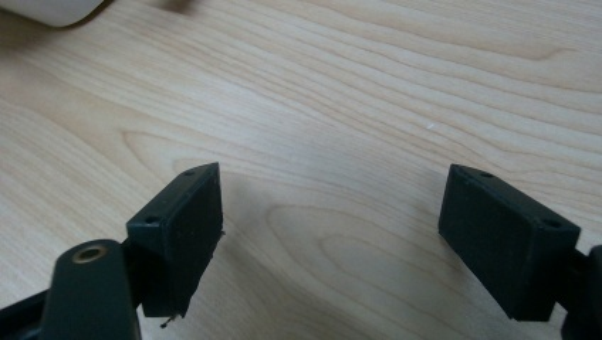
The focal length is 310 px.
Operator: distance from camera to the surface at (139, 129)? Use a full sentence.
Robot: The surface at (139, 129) has a depth from the camera of 13.8 centimetres.
Operator: I want to know how far the surface at (582, 43) is from the camera. Use a full sentence.
Robot: The camera's distance to the surface at (582, 43) comes out to 14.0 centimetres.
Operator: What is the direct line distance between the surface at (168, 43) and the surface at (139, 129)? Use a full sentence.
Robot: distance from the surface at (168, 43) to the surface at (139, 129) is roughly 5.6 centimetres
